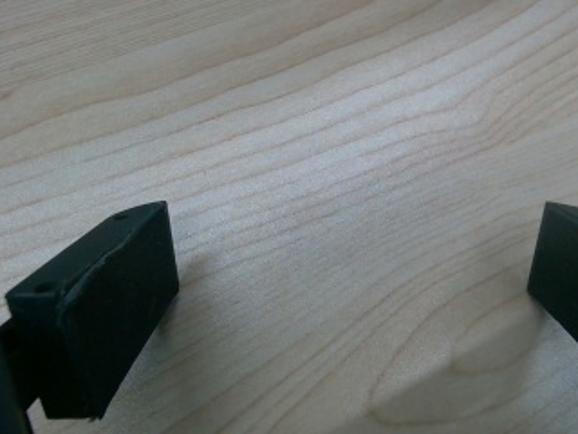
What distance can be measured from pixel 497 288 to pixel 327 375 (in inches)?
2.04

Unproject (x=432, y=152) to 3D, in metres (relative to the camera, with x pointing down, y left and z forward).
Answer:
(-0.021, -0.047, 0.124)

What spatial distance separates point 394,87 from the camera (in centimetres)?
13.7

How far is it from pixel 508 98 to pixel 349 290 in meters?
0.091

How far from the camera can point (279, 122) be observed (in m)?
0.132

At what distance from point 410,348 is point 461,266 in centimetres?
2.7

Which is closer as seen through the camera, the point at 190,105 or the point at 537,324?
the point at 537,324

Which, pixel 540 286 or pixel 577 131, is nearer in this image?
pixel 540 286

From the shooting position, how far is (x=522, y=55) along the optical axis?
0.142 metres

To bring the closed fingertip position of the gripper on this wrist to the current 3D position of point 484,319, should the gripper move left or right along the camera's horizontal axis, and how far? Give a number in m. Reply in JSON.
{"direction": "right", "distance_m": 0.033}

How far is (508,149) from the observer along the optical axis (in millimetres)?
123

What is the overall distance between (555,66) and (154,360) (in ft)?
0.548

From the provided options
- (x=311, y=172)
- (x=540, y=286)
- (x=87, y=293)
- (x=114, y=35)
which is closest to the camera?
(x=87, y=293)

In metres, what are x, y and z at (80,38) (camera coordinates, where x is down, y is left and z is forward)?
(-0.067, 0.078, 0.154)

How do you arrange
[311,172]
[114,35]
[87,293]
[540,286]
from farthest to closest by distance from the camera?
[114,35] > [311,172] > [540,286] > [87,293]

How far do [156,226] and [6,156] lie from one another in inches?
3.10

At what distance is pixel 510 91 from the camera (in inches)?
5.28

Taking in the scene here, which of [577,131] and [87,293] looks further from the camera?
[577,131]

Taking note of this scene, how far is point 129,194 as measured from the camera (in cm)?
12.2

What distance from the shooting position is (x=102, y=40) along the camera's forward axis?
0.153 metres

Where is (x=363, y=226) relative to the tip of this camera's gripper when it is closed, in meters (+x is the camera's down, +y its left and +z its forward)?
(0.001, -0.003, 0.003)

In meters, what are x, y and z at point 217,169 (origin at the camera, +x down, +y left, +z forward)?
(-0.015, 0.022, 0.125)

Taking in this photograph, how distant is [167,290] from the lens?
9.3 cm

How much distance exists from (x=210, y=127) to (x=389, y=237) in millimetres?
68

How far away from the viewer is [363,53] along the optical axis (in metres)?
0.145

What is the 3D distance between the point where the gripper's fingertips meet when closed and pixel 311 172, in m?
0.023

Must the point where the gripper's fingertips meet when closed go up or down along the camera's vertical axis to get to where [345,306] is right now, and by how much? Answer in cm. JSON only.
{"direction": "down", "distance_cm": 2.2}
